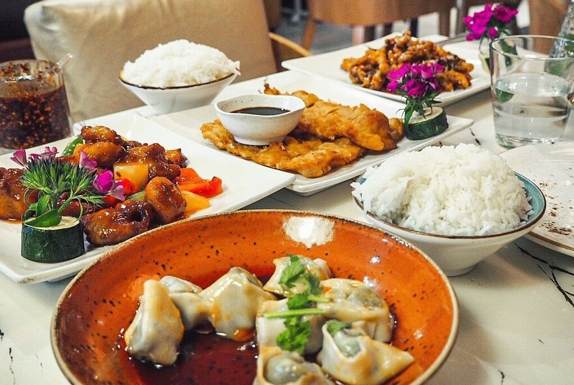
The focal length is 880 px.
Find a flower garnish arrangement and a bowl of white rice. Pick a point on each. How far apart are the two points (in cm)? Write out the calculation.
Flower garnish arrangement: pixel (60, 200), depth ~ 57.2 cm
Bowl of white rice: pixel (450, 203), depth ~ 54.0 cm
Difference in the image plane ~ 24.7 cm
Depth difference = 57.2 - 54.0 = 3.2 cm
Straight-line distance = sqrt(difference in the image plane**2 + depth difference**2) = sqrt(24.7**2 + 3.2**2) = 24.9 cm
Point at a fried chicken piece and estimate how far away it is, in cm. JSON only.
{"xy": [288, 151], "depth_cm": 69.7}
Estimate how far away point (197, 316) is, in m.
0.48
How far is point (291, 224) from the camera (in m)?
0.54
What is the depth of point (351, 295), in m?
0.48
